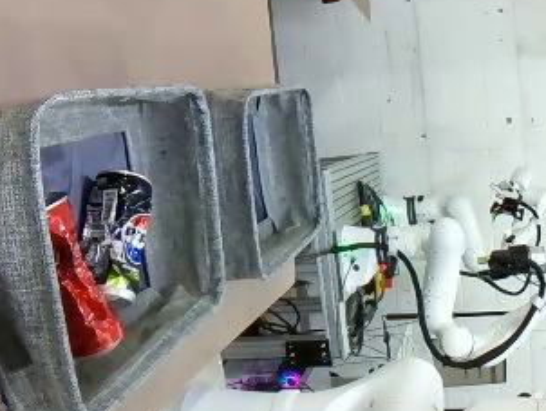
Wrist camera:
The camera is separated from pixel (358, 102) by 3621 millimeters.
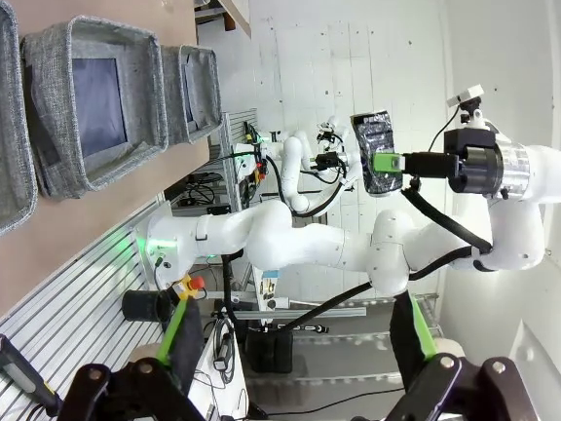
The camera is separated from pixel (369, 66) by 3275 millimeters.
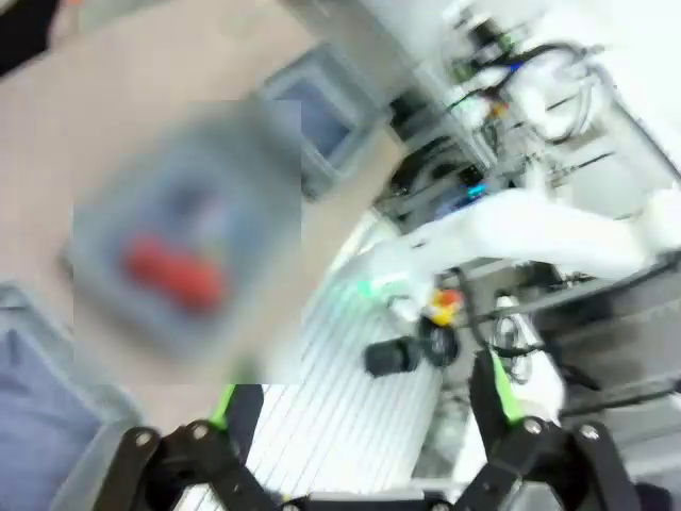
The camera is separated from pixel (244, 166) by 582 millimeters.
